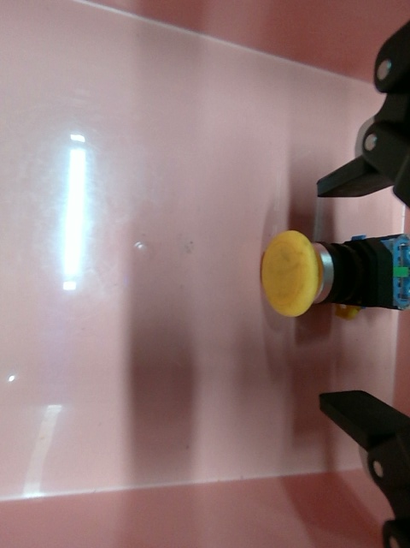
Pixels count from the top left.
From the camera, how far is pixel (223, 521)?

13.9 cm

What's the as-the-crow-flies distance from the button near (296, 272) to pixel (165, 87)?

10.4 cm

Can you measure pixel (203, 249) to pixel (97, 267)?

4.9 cm

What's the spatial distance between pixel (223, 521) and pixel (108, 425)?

6.4 cm

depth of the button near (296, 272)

14.1 cm

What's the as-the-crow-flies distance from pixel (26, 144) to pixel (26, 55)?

3.7 cm

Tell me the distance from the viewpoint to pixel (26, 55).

13.7 cm

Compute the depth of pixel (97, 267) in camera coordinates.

14.5 cm

